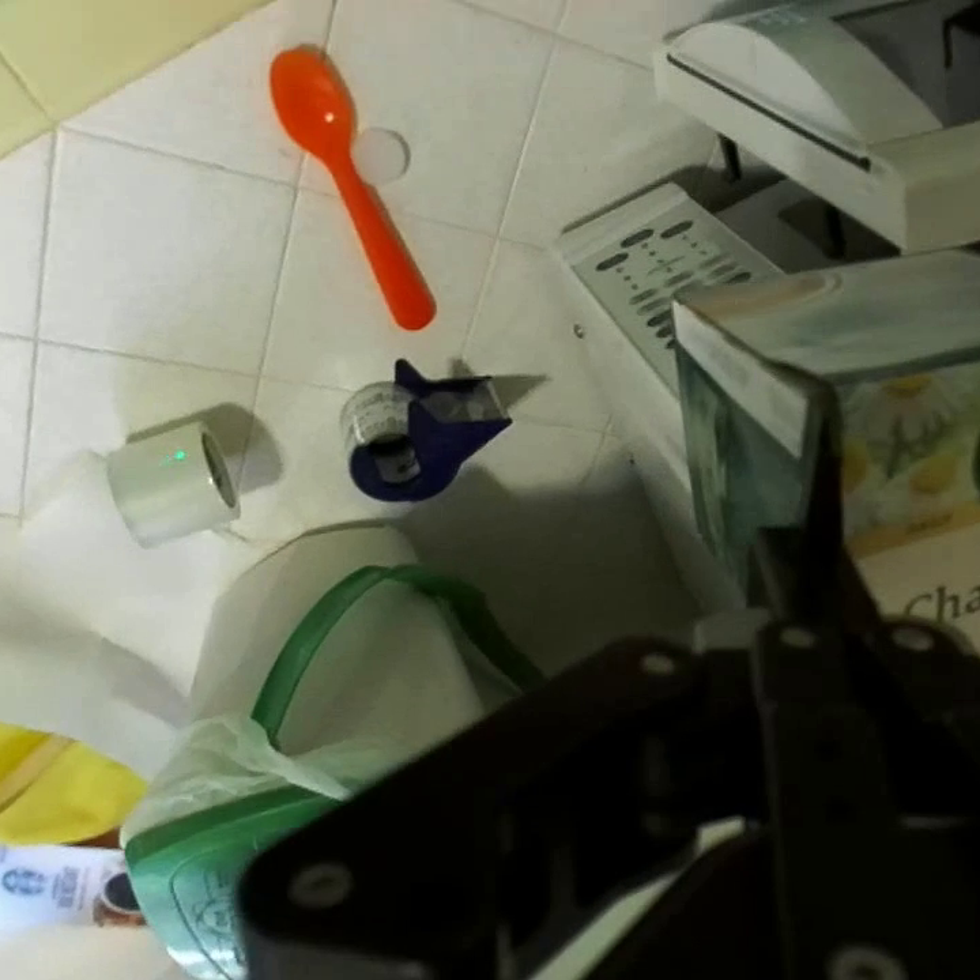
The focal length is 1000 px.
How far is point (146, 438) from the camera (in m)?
0.556
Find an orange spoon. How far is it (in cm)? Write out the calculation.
Pixel: (316, 113)
Edges: (283, 54), (433, 316)
Size in the image = sqrt((433 - 283)**2 + (316 - 54)**2) = 302 px
Physical size ~ 15.3 cm
Depth = focal length * physical size / size in the image = 1000 * 15.3 / 302 = 50.7 cm
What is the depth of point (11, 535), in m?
0.563
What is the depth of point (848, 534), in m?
0.167
